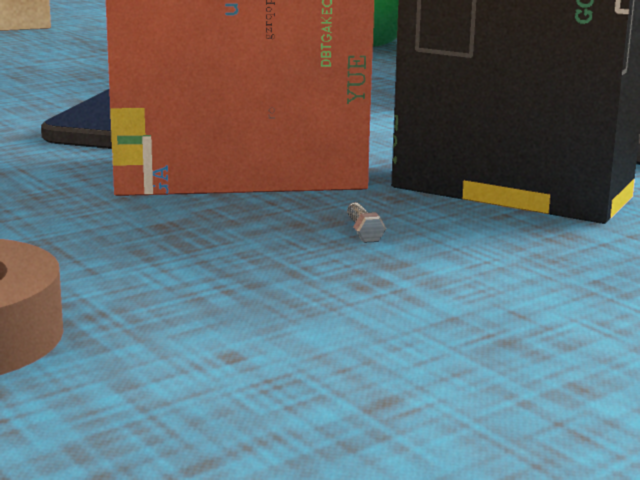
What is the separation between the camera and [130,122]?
1.466 ft

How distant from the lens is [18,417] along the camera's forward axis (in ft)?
0.95

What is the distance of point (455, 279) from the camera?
0.38 metres

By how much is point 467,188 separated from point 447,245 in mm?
52

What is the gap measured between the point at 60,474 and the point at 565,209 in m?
0.24

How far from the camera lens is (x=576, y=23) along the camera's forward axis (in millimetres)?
417

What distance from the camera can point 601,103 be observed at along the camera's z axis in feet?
1.38

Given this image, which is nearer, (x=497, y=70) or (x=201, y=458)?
(x=201, y=458)

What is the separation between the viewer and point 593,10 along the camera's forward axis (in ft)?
1.36

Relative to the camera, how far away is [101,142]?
51.8cm

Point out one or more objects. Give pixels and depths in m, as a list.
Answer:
- bolt (366, 223): 0.409 m

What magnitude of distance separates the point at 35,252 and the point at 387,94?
1.051 ft

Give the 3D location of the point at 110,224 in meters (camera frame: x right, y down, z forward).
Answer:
(-0.075, -0.006, 0.426)

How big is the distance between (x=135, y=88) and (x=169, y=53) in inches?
0.72

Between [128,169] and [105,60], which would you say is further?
[105,60]

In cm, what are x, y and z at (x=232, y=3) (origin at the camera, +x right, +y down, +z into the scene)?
(-3.2, -8.7, 43.7)

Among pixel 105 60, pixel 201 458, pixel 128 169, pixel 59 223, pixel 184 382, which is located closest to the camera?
pixel 201 458

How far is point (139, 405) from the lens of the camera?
297 mm
